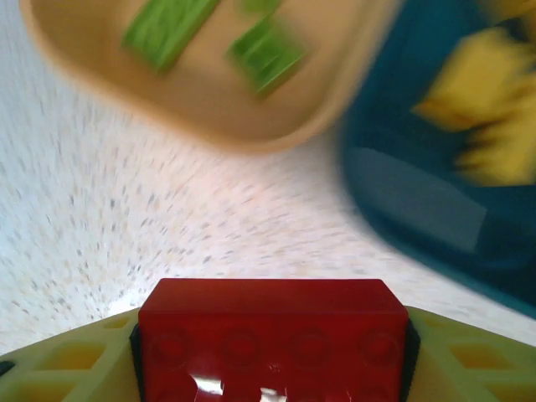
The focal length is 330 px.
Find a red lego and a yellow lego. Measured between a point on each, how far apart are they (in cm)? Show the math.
Red lego: pixel (224, 339), depth ≈ 7.3 cm
Yellow lego: pixel (467, 96), depth ≈ 17.5 cm
Gap across the image ≈ 14.7 cm
Depth gap = 17.5 − 7.3 = 10.2 cm
Straight-line distance = √(gap across the image² + depth gap²) = √(14.7² + 10.2²) = 17.9 cm
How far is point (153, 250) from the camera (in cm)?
21.6
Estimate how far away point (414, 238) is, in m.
0.206
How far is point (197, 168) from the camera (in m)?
0.214
